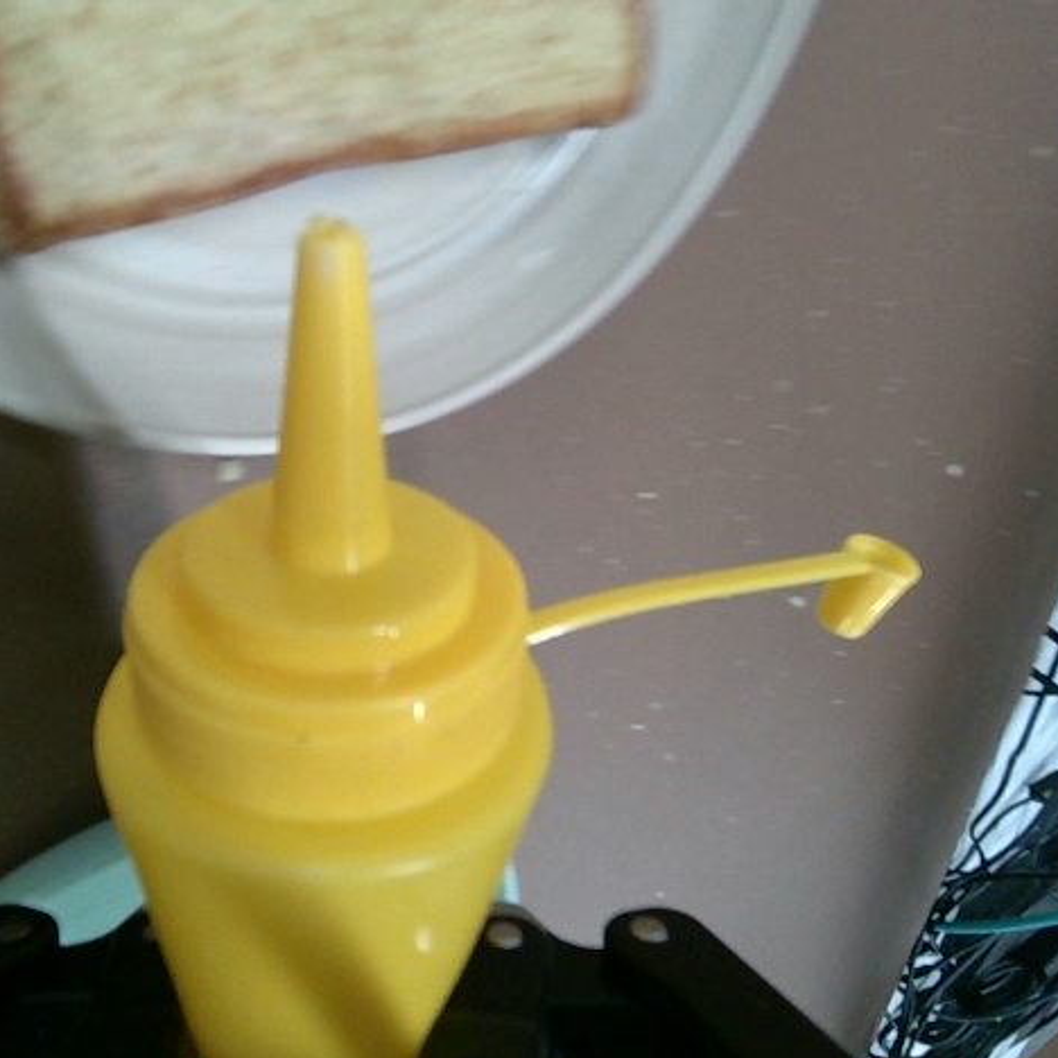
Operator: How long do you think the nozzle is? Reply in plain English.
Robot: The maximum extent of the nozzle is roughly 32 millimeters.
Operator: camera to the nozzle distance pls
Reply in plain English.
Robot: The z-distance from the camera to the nozzle is 75 millimeters.
